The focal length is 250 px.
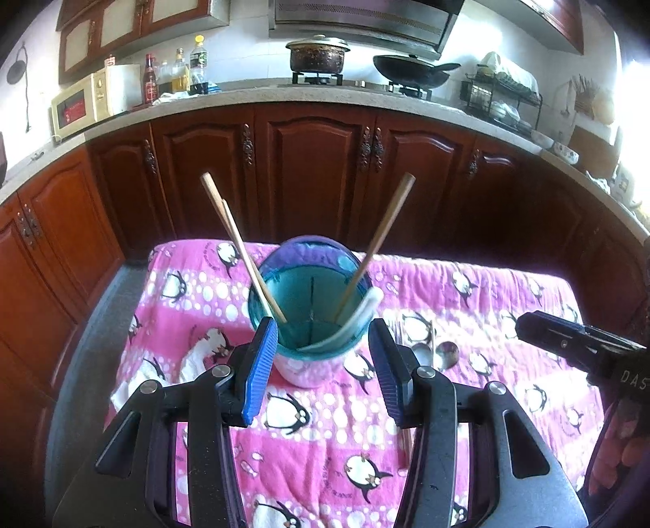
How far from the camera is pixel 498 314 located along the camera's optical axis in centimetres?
35.0

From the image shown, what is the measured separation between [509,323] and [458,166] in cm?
69.6

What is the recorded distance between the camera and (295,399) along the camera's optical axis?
26.5cm

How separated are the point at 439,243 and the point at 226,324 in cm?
100.4

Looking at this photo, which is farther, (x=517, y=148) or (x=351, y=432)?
(x=517, y=148)

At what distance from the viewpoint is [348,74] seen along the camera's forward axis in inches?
39.29

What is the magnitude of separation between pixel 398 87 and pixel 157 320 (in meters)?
1.18

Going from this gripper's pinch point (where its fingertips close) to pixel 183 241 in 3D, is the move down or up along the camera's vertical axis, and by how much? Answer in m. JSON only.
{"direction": "up", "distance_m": 0.078}

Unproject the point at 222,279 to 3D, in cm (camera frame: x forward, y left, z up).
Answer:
(35.9, 14.9, -2.1)

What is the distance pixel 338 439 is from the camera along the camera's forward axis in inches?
9.03

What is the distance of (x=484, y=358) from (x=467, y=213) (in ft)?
2.73

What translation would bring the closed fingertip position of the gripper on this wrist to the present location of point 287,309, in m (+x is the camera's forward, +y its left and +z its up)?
(0.137, 0.037, -0.012)

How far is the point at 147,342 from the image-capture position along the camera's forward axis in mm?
286

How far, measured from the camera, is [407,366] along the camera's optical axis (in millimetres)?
80

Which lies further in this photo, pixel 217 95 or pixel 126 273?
pixel 126 273

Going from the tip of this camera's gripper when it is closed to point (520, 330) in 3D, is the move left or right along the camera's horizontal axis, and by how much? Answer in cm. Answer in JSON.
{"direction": "right", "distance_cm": 12.6}

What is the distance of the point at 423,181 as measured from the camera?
33.62 inches

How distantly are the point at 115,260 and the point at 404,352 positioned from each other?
1382 mm

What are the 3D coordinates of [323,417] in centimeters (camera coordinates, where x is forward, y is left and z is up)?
(25.0, -0.2, -17.4)

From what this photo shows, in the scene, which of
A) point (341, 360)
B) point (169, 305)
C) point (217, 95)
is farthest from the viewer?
point (217, 95)

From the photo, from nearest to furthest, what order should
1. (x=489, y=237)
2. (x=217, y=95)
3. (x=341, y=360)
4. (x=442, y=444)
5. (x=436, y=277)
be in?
(x=442, y=444) → (x=341, y=360) → (x=436, y=277) → (x=217, y=95) → (x=489, y=237)

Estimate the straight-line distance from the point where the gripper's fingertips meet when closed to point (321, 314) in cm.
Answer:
12.8

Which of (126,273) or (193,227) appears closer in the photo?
(193,227)

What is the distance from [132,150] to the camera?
687 millimetres

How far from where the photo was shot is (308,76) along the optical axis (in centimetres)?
81.2

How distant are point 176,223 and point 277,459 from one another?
3.304 ft

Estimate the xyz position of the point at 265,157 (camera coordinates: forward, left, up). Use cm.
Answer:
(78.5, 19.0, 36.9)
